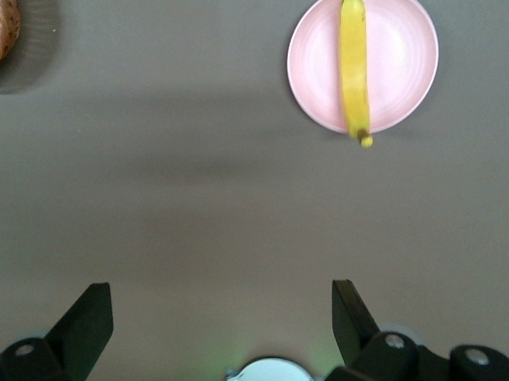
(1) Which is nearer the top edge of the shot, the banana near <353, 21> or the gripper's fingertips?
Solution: The banana near <353, 21> is closer to the top edge than the gripper's fingertips.
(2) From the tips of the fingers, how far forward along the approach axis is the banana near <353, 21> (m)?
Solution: Around 0.330 m to go.
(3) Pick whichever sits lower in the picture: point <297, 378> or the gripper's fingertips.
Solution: In the picture, point <297, 378> appears lower than the gripper's fingertips.
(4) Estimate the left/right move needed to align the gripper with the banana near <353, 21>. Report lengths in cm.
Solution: 14.8 cm to the right to line up with the banana near <353, 21>.
